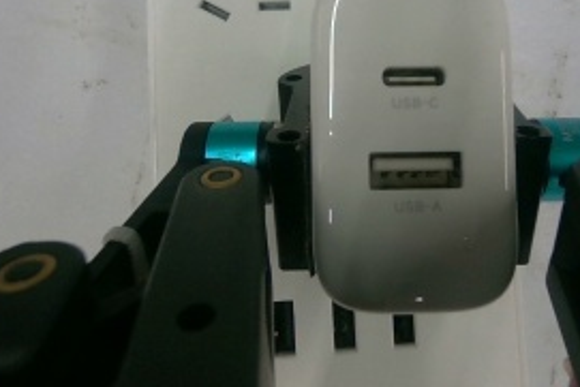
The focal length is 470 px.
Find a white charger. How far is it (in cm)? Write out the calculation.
Pixel: (414, 182)
Endpoints: (314, 141), (513, 138)
Size in pixels = √((513 - 314)² + (141 - 138)²) = 199 px
True size ≈ 3.3 cm
Depth = focal length · true size / size in pixels = 470 · 3.3 / 199 = 7.8 cm
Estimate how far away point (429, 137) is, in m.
0.076
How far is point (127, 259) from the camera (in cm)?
6.7
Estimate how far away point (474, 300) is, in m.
0.077
